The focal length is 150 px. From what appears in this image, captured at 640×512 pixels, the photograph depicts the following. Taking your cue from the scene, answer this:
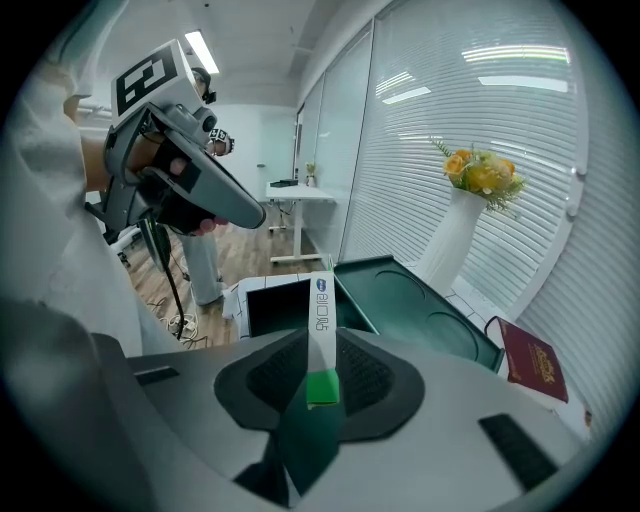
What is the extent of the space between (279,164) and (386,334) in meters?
4.063

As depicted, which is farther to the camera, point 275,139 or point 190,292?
point 275,139

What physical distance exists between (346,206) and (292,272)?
878mm

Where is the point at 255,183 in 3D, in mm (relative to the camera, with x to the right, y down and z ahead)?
(-1643, -1787, 3412)

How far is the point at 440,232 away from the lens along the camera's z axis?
10.28 inches

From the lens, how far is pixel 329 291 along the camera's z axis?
12.4 cm

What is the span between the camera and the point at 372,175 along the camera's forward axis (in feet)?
2.773

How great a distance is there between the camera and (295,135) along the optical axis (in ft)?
10.033

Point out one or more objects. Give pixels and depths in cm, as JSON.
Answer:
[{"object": "open box", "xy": [272, 309], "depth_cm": 21.1}]

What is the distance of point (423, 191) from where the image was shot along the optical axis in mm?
548

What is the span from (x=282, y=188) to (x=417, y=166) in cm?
138.8

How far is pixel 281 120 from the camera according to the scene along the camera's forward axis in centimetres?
284.1

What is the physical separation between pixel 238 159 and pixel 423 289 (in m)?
4.322

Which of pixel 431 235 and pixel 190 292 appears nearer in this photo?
pixel 431 235

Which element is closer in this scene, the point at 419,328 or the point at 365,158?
the point at 419,328

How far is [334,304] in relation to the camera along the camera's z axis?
11.8 centimetres

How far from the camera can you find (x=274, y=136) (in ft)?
9.811

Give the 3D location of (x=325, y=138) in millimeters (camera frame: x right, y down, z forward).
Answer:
(51, -1314, 1460)
